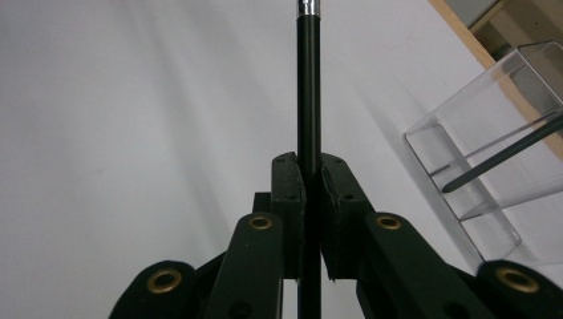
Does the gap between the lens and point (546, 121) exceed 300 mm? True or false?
False
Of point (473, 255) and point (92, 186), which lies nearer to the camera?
Point (92, 186)
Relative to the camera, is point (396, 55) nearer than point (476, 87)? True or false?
False
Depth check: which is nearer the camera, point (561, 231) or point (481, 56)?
Point (561, 231)
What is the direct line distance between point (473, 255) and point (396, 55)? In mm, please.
208 mm
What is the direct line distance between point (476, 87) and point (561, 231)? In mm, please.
102 mm
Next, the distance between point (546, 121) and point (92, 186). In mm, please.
256 mm
